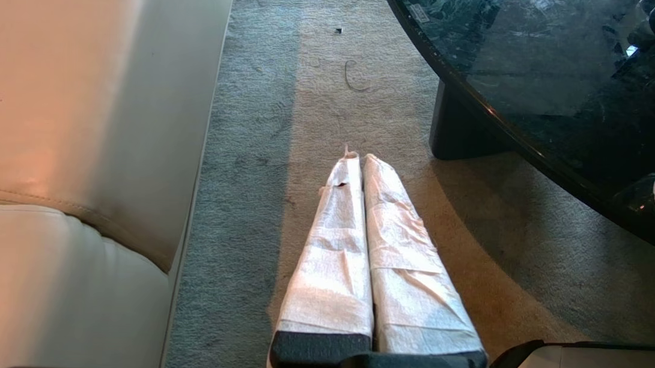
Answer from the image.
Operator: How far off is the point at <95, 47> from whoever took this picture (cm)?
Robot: 36.5
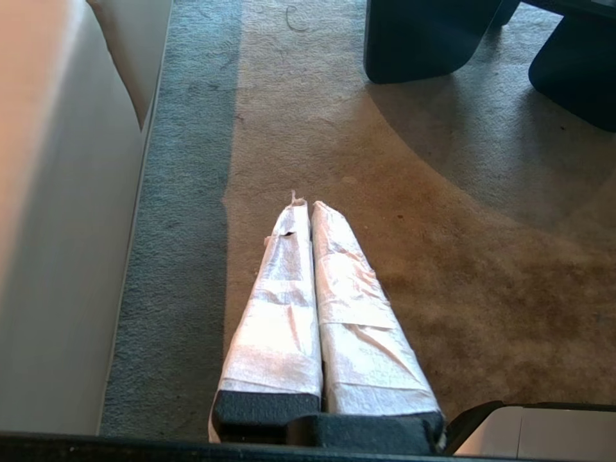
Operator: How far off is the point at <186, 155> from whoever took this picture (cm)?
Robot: 83.4
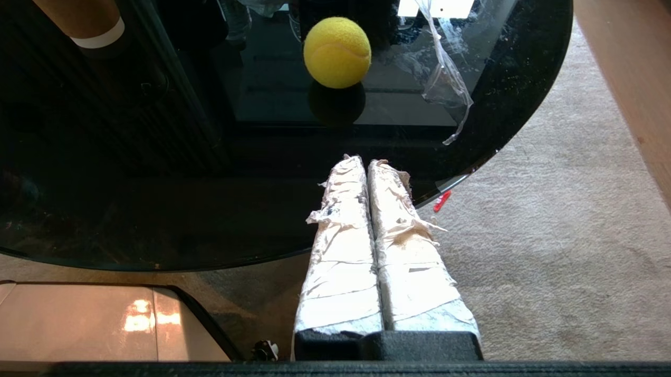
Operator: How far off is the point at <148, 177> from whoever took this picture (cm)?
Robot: 30.3
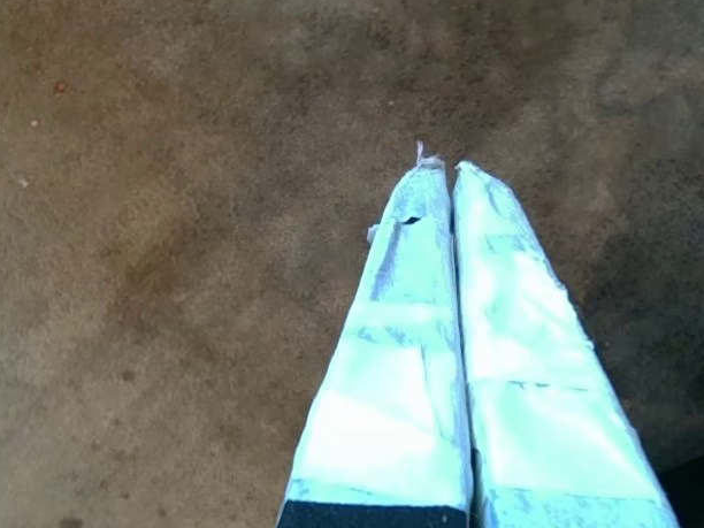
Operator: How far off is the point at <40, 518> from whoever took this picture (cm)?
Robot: 58.4
